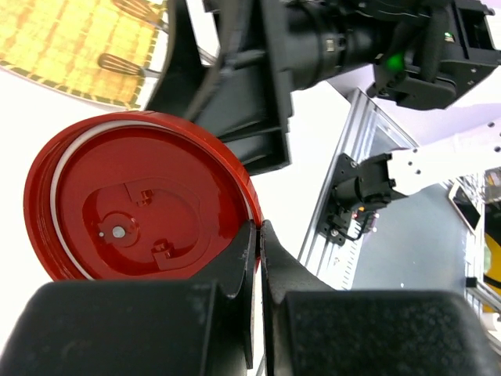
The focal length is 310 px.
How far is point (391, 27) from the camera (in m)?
0.22
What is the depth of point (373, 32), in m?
0.21
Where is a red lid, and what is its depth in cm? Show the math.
Position in the image: (136, 195)
Endpoints: (24, 196), (255, 194)
Apparent size = √((255 - 24)² + (196 - 194)²) = 231 px
True size ≈ 10.9 cm
Distance from the camera = focal length · true size / apparent size = 310 · 10.9 / 231 = 14.6 cm
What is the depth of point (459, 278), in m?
0.80
